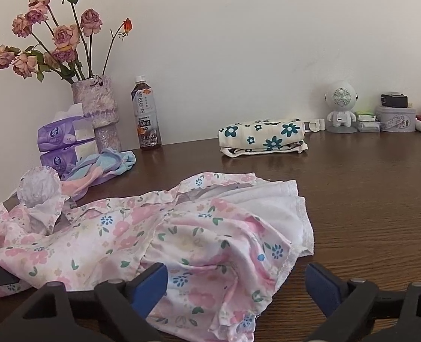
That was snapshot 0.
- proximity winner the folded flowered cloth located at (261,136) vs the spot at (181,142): The folded flowered cloth located at (261,136).
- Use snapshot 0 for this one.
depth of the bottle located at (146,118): 0.755 metres.
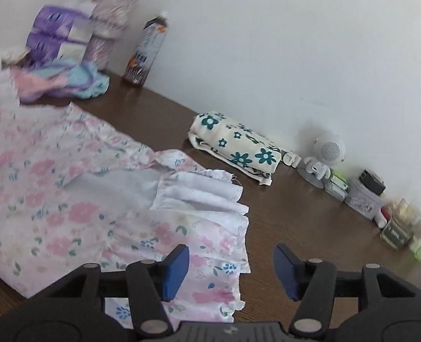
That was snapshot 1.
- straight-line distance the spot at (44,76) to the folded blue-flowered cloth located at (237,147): 0.394 metres.
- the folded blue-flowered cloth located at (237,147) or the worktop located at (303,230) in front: The worktop.
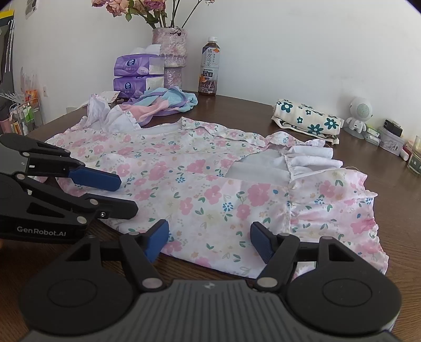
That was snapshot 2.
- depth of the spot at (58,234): 0.089 metres.
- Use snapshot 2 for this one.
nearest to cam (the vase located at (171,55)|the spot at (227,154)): The spot at (227,154).
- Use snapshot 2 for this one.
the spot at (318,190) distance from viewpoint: 0.161 metres.
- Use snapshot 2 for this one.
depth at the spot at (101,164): 0.215 metres.
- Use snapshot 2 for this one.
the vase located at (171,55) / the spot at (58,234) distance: 0.636 metres.
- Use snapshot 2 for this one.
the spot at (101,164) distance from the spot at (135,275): 0.196 metres.
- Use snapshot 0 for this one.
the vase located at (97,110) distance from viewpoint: 0.731 metres.
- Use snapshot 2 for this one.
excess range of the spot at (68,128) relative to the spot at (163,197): 0.132 metres.
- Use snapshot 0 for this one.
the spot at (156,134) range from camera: 0.779 metres.
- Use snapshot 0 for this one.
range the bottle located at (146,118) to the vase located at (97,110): 0.144 metres.
